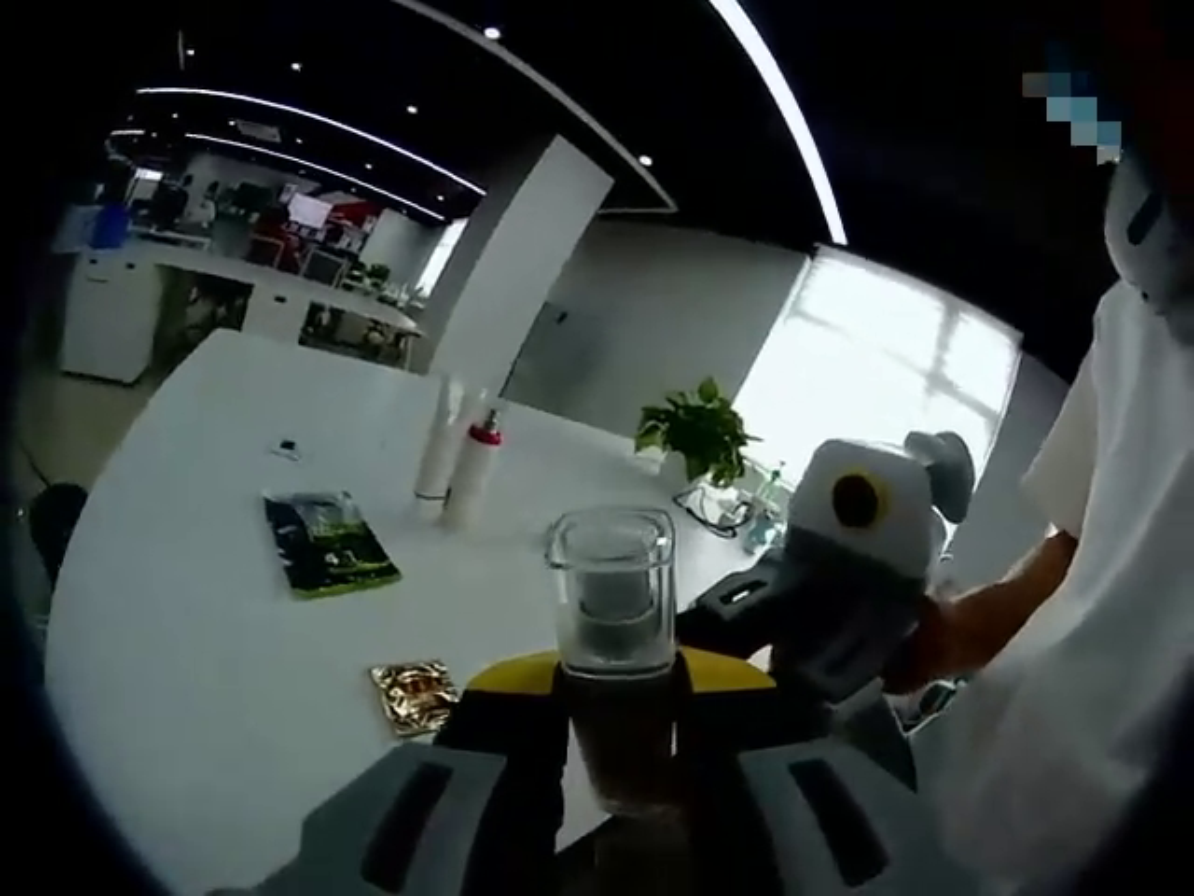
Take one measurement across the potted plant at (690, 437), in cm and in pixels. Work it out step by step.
Real size ≈ 35.4 cm
Edges: (667, 396), (719, 487)
Size in the image = sqrt((719 - 667)^2 + (487 - 396)^2) = 105 px
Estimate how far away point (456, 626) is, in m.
0.323
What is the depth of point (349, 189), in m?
3.729
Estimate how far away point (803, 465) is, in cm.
237.0
